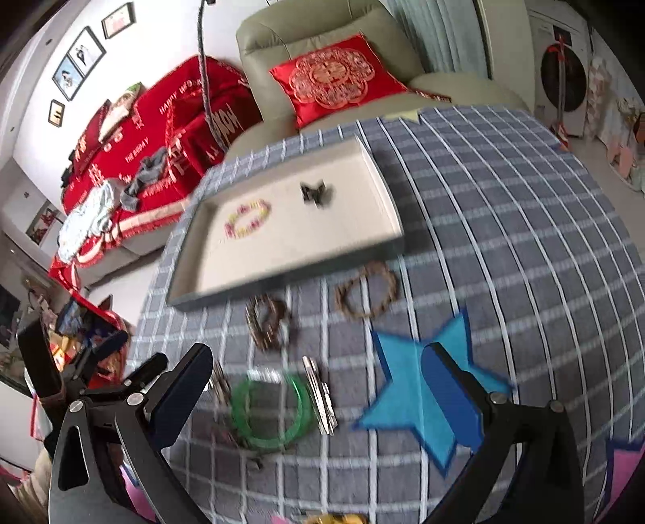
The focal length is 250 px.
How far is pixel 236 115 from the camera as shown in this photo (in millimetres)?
1054

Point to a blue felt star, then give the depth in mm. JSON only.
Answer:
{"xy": [423, 399], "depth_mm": 159}

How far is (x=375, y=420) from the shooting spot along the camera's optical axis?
0.539ft

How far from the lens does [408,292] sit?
21.1 cm

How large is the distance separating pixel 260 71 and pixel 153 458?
1233 mm

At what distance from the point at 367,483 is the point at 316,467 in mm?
43

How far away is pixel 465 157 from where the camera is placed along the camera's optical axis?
27.0cm

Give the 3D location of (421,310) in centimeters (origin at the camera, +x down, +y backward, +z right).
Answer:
(3.0, -19.8, 9.1)

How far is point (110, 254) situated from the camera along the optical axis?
4.329 feet

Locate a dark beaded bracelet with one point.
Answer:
(268, 323)

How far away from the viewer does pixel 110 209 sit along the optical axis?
1203mm

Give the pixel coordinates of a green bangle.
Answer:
(270, 411)

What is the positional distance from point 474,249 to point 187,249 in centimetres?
37.4

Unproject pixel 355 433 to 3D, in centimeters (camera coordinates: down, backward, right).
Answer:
(12.4, -16.3, 3.1)

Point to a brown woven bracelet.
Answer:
[367, 294]

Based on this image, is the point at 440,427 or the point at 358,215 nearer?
the point at 440,427

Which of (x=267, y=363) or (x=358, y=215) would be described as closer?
(x=267, y=363)

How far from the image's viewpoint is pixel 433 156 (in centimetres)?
29.2

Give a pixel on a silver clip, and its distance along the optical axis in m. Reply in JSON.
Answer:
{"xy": [321, 397], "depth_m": 0.184}

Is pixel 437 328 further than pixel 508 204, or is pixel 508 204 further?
pixel 508 204

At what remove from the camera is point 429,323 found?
0.620ft

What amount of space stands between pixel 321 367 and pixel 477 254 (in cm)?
18.0
